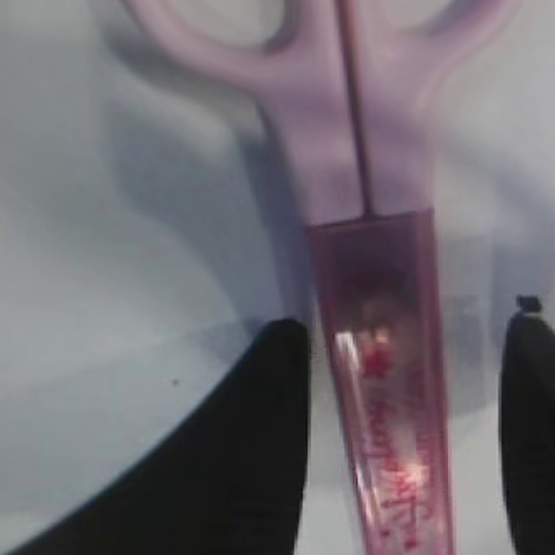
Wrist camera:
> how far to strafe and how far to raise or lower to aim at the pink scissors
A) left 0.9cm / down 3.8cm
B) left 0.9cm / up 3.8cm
B) left 0.9cm / up 3.8cm
